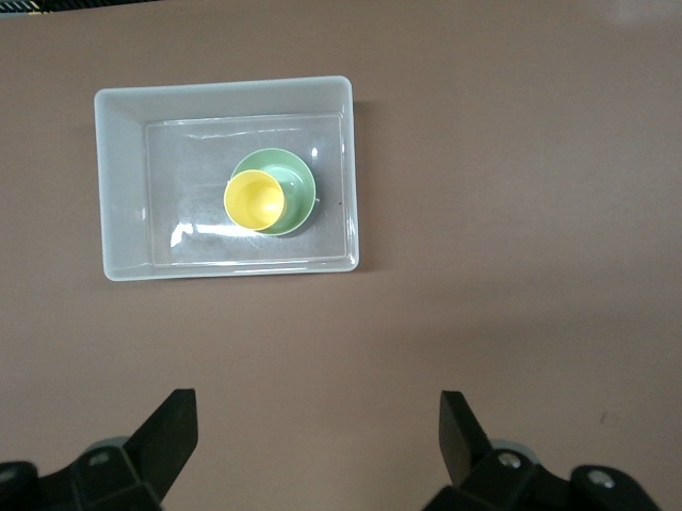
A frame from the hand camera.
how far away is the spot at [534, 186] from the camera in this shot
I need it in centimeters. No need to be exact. Roughly 60cm from the viewpoint.
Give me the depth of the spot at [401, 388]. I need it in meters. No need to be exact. It's roughly 0.61m from the lens.
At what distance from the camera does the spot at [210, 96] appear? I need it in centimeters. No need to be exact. Roughly 53cm from the viewpoint.
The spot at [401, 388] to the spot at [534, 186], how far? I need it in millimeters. It's about 354mm.
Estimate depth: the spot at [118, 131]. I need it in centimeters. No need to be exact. I'd say 54cm.
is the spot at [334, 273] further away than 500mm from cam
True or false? true
